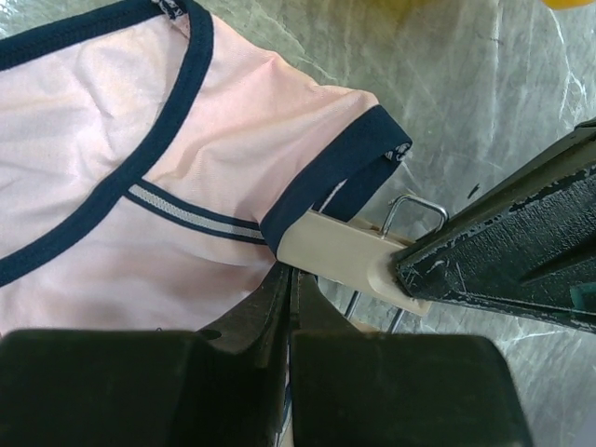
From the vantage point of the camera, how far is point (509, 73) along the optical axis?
0.693 feet

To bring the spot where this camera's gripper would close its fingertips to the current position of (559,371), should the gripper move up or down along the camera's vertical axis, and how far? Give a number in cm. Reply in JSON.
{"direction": "down", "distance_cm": 13.7}

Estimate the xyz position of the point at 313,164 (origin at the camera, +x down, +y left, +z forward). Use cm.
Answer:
(-2.0, -0.3, 13.2)

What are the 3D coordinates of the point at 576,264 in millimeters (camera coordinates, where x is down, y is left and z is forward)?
(12, -76, 102)

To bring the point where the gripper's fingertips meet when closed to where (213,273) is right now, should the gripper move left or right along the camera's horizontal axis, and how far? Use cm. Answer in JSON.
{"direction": "left", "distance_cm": 3.3}

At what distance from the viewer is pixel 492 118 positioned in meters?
0.22

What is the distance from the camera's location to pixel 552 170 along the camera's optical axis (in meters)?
0.10

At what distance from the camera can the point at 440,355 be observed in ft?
0.11

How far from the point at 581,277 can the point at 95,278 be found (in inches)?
6.34

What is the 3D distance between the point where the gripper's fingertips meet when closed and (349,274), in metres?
0.03

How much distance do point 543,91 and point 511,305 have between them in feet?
0.61

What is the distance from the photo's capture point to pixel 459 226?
11.1cm

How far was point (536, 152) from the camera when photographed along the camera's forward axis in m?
0.25

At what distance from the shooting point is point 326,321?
0.08 m

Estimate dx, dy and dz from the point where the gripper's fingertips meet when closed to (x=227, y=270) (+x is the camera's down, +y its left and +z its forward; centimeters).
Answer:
(0.2, 2.8, 0.7)

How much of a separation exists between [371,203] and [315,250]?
0.08m

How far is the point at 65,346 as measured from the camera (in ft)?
0.11

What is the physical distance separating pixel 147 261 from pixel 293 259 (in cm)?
6.0

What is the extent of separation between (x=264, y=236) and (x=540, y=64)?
208mm

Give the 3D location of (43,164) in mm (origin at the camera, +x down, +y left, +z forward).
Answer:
(-19, 85, 118)

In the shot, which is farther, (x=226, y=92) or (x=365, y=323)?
(x=365, y=323)

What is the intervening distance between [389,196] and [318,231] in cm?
8.3

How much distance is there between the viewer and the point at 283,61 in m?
0.14

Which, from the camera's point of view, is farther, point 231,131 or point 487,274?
point 231,131

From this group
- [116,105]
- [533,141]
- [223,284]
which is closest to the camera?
[116,105]

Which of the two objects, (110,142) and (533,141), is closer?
(110,142)

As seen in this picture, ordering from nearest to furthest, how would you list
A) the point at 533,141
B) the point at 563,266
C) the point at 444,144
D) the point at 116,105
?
the point at 563,266 → the point at 116,105 → the point at 444,144 → the point at 533,141
